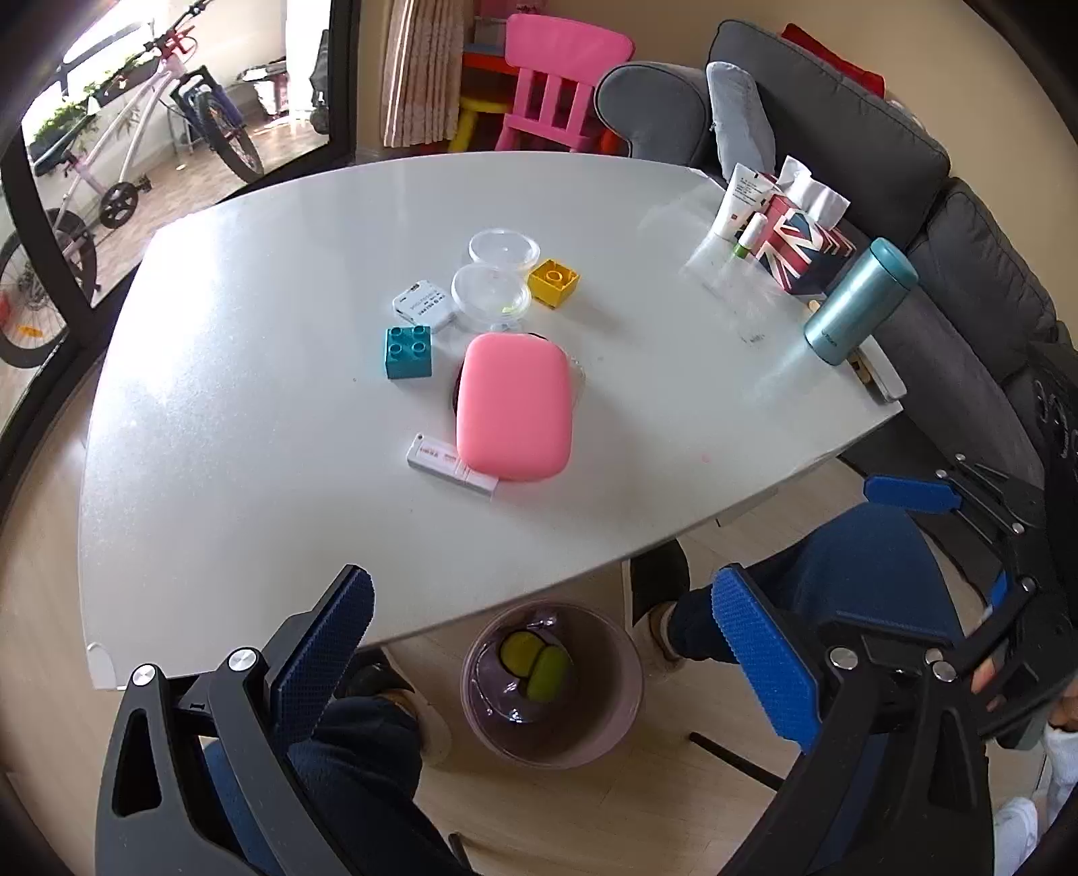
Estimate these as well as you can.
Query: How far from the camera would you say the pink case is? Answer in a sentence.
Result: Its depth is about 239 mm.
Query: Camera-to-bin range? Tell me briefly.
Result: Around 559 mm.
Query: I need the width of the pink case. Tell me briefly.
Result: 69 mm, roughly.
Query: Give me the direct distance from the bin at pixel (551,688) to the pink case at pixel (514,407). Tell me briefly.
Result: Straight line: 497 mm.
